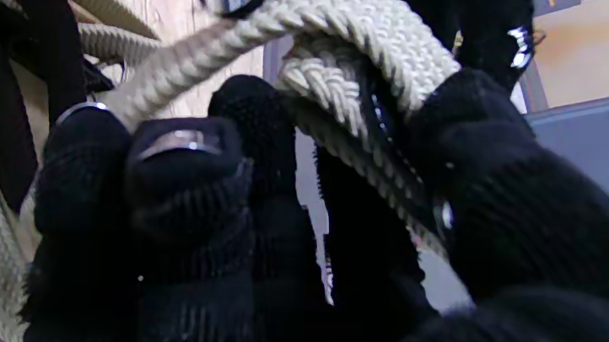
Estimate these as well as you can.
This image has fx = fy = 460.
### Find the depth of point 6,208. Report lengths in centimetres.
23.0 cm.

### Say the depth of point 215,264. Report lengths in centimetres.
8.2 cm.

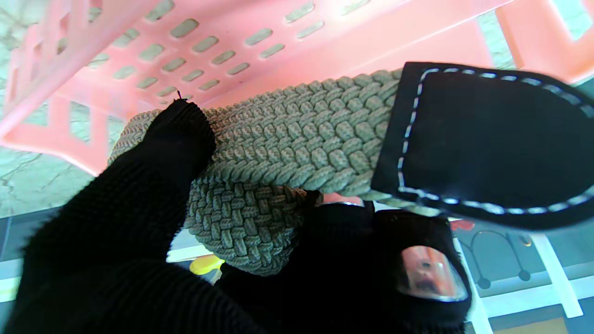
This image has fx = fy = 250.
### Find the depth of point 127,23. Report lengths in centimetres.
7.9 cm.

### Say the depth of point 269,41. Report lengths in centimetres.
16.0 cm.

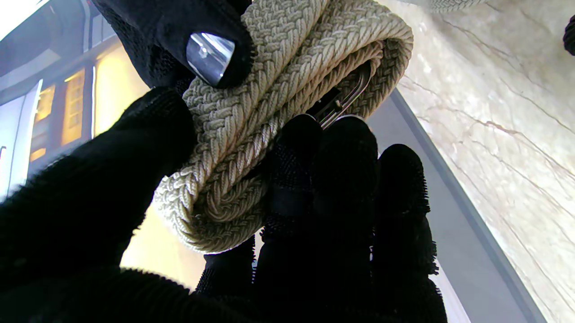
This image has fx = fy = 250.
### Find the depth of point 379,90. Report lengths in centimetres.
12.6 cm.

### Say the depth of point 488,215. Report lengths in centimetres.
33.7 cm.

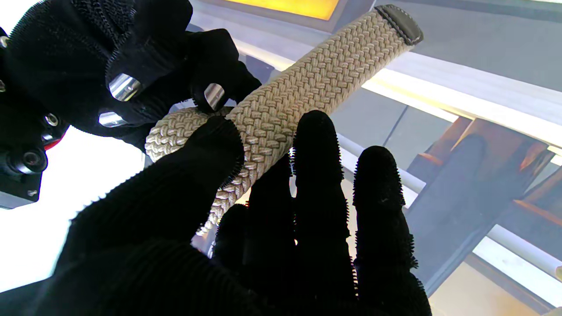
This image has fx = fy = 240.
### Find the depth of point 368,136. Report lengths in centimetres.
39.8 cm.

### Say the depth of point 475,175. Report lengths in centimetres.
30.0 cm.

